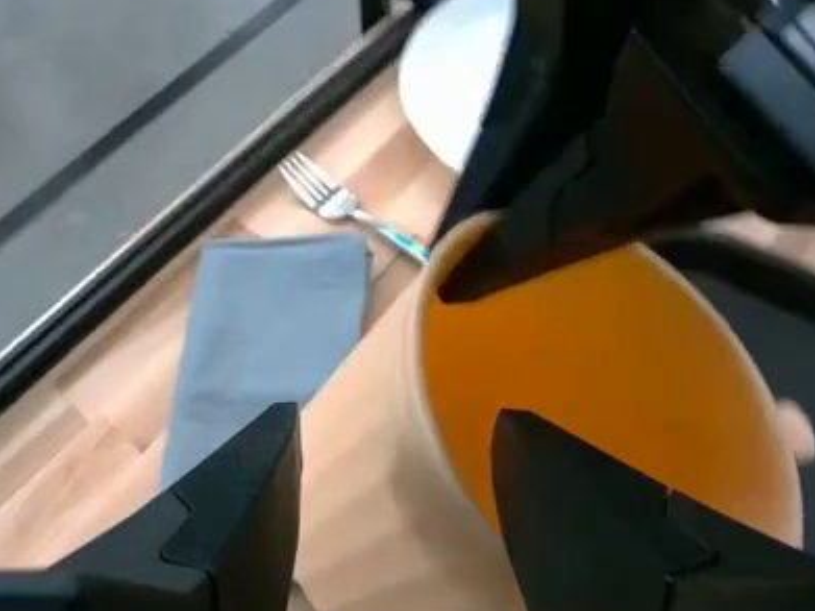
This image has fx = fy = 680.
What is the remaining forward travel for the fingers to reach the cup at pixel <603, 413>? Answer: 57 millimetres.
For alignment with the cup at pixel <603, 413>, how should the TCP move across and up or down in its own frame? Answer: Right: 58 millimetres; down: 27 millimetres.
